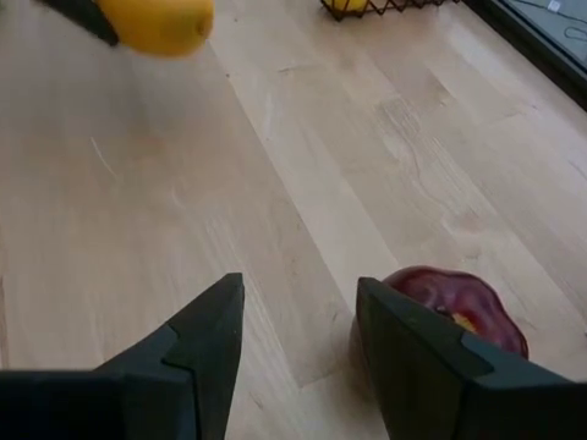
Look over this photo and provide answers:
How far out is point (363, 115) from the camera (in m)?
0.338

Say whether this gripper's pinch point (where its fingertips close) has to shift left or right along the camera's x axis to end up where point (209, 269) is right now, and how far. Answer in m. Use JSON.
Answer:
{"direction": "left", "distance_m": 0.055}

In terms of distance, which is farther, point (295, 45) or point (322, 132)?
point (295, 45)

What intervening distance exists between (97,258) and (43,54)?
214mm

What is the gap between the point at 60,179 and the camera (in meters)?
0.262

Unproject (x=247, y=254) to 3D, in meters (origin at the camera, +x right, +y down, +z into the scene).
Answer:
(-0.030, 0.022, 0.252)

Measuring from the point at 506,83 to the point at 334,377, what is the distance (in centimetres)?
32.8

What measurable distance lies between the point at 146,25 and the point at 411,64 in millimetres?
257

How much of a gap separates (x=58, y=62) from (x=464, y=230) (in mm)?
352

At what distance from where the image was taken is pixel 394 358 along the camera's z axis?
8.4cm

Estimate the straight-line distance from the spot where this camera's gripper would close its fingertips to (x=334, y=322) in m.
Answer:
0.135

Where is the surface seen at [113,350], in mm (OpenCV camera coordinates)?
(-99, 71, 209)

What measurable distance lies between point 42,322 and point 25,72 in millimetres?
222

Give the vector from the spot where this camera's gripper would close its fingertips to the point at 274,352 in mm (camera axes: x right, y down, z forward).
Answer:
(-14, 55, 112)

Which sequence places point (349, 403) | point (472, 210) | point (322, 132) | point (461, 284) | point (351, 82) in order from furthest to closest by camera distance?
point (351, 82), point (322, 132), point (472, 210), point (349, 403), point (461, 284)

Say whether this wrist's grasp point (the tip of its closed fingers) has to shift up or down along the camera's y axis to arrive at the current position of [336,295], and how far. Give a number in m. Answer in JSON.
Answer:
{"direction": "down", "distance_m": 0.027}

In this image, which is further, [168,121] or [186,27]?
[168,121]

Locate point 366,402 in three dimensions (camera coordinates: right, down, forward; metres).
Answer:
(0.039, 0.098, 0.215)

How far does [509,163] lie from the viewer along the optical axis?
0.330 meters

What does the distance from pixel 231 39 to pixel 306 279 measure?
250mm

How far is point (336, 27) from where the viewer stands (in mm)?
404

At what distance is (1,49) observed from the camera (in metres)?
0.323

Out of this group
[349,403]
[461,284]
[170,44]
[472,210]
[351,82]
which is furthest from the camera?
[351,82]

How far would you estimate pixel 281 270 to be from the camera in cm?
24.9

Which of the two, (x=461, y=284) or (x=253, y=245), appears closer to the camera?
(x=461, y=284)

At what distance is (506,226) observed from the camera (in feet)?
0.964

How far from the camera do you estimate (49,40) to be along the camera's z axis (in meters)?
0.337
